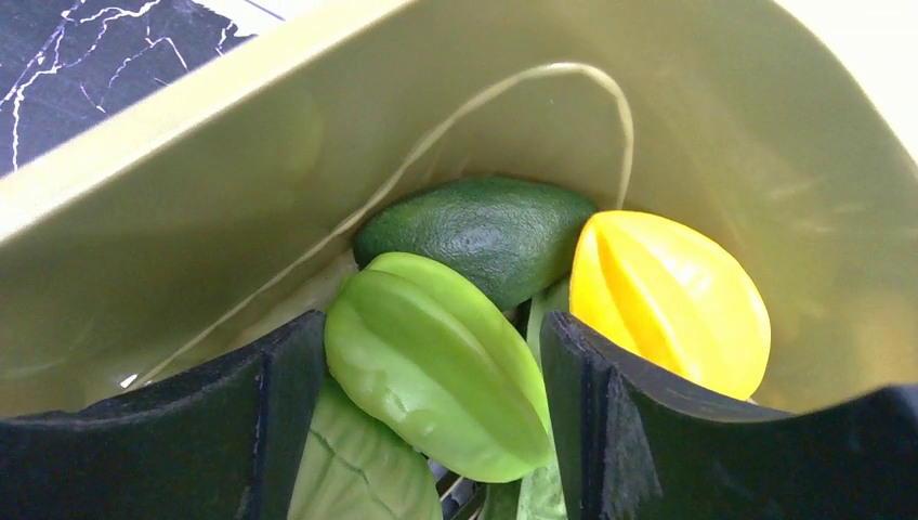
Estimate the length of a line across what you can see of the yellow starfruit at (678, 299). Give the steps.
Physical span ≈ 7.4 cm
Edge pixels: (576, 248), (770, 345)
Span in pixels = √((770 - 576)² + (345 - 248)²) = 217 px
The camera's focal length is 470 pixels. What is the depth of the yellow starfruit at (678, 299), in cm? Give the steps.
Distance = focal length · physical span / span in pixels = 470 · 7.4 / 217 = 16.0 cm
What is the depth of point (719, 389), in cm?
15.0
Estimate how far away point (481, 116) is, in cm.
14.9
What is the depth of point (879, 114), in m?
0.105
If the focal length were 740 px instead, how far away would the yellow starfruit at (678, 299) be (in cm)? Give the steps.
Distance = focal length · physical span / span in pixels = 740 · 7.4 / 217 = 25.2 cm
